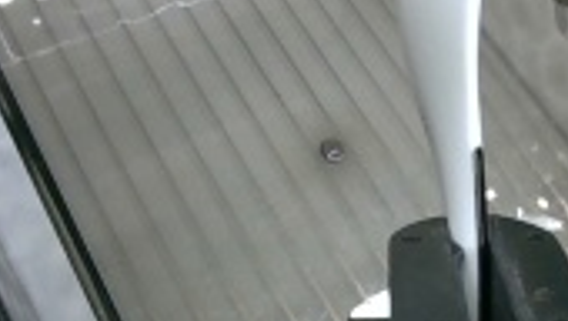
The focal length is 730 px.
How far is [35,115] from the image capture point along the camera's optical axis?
0.745ft

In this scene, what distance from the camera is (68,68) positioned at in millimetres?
236

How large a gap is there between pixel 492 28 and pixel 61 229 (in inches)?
6.05

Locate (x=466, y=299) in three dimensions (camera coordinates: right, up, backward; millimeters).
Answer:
(23, -18, -89)

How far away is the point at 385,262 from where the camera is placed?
8.09 inches

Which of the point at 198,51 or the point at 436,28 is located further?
the point at 198,51

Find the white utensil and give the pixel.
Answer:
[456,11]

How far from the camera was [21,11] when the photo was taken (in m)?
0.247

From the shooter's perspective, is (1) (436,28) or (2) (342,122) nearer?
(1) (436,28)

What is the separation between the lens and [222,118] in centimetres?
22.8

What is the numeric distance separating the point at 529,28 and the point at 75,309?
0.554 feet

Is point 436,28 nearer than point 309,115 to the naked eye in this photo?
Yes

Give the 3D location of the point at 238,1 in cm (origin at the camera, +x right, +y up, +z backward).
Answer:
(-1.4, 5.2, -25.4)

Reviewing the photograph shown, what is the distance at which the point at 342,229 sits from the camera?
0.689 feet

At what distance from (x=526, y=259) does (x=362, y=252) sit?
12.1cm

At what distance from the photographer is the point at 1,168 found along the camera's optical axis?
21.5cm

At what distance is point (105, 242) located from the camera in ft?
0.676

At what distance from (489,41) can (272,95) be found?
0.260 feet
